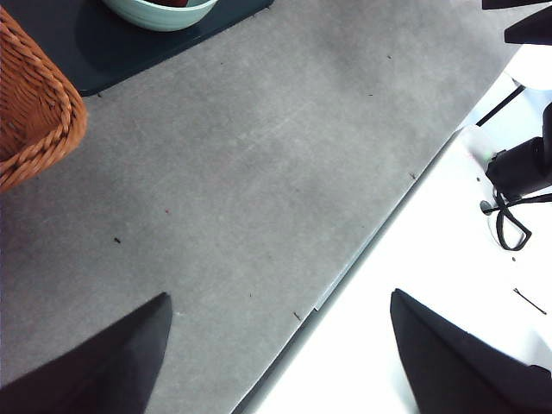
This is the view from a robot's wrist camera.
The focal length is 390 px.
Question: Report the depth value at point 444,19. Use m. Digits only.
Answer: 0.572

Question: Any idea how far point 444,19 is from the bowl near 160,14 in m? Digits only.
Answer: 0.438

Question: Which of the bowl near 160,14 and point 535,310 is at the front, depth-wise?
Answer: bowl near 160,14

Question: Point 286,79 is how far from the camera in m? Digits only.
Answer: 0.412

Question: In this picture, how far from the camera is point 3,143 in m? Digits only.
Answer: 0.274

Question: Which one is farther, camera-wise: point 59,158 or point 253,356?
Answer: point 253,356

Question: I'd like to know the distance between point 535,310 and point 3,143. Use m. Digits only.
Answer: 0.557

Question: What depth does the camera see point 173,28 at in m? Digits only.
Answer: 0.341

